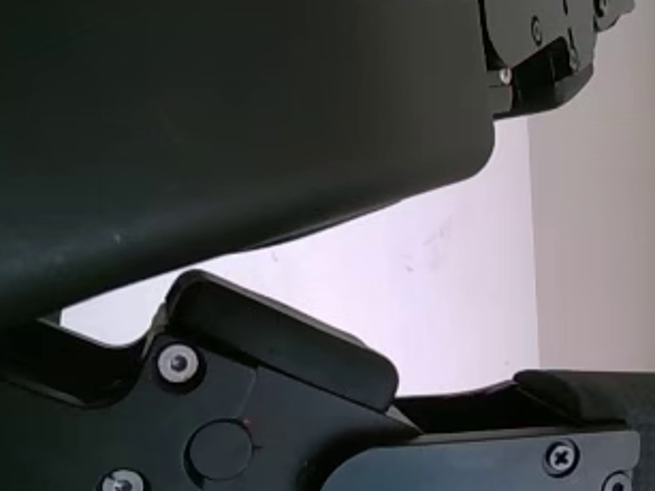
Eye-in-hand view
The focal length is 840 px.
> Could you work out the distance between the spot at pixel (402, 250) and the spot at pixel (293, 413) (inches)? Digits only.
8.6
> how far between the spot at pixel (532, 257) and the spot at pixel (199, 378)
Use inches. Digits only.
14.5
> depth from camera for the spot at pixel (353, 280)
Use inches. Digits only.
10.5
> How far away does the spot at pixel (333, 259) sit from the point where this was shot (inches)? Digits only.
10.0
> Work out how far the spot at pixel (195, 445) is from the camera's viewpoint. Use inches. Digits only.
3.0
> Need depth of the spot at pixel (199, 378) from the camera. Use inches. Digits only.
3.0
